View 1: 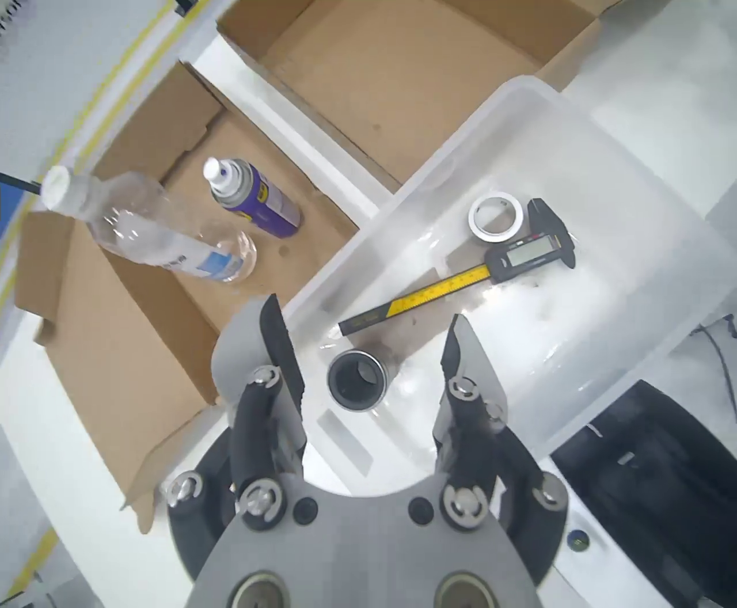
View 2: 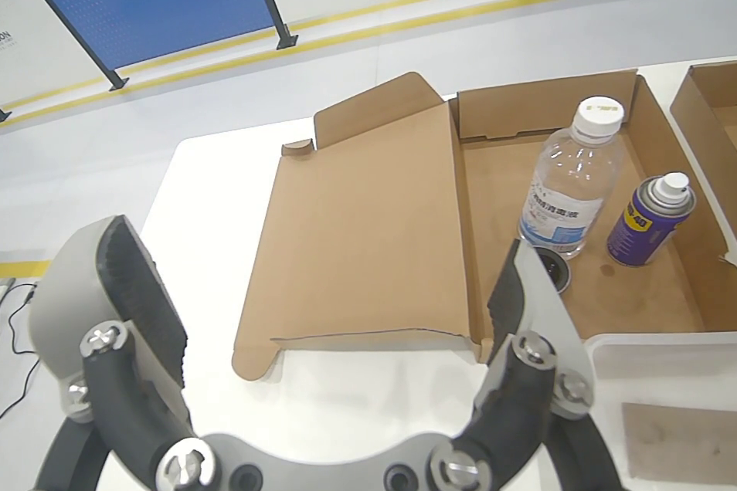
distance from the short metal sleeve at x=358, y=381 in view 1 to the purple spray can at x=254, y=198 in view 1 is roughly 18 cm
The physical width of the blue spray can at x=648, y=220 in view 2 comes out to 4 cm.
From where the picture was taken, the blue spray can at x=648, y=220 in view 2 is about 30 cm away.
